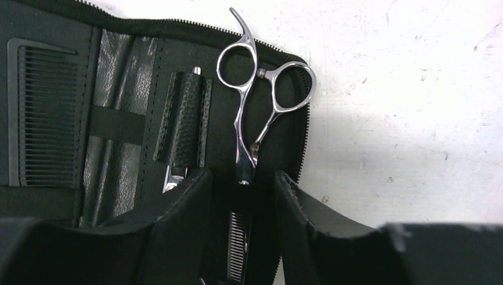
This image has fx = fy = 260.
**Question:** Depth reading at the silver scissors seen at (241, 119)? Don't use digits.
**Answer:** Fourteen centimetres.

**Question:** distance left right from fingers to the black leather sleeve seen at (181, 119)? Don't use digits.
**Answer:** Left: three centimetres.

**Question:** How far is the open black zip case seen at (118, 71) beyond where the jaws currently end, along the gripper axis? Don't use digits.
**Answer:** Four centimetres.

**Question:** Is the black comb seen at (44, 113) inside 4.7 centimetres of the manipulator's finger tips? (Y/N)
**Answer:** N.

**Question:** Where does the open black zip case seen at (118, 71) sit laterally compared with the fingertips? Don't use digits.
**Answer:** Left: seven centimetres.

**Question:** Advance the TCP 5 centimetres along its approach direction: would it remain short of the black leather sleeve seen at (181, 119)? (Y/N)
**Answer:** N.

